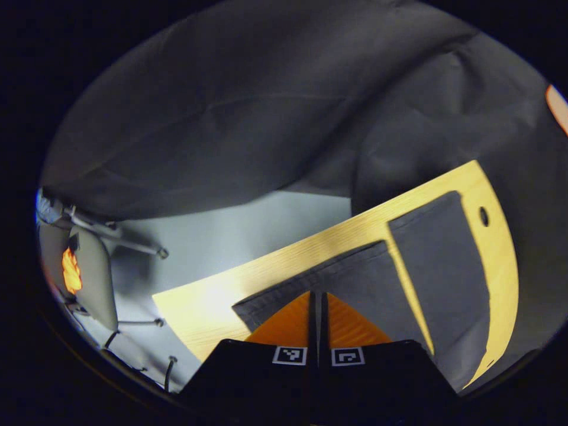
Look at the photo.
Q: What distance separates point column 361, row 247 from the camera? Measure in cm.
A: Somewhere near 22.5 cm.
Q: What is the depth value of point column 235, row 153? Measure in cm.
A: It's 59.7 cm away.
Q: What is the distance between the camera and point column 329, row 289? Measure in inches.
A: The depth is 8.0 in.
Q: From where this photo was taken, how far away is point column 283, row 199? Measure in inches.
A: Around 44.3 in.
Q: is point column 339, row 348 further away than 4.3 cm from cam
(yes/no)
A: yes
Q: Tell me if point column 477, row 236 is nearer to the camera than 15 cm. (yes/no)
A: no
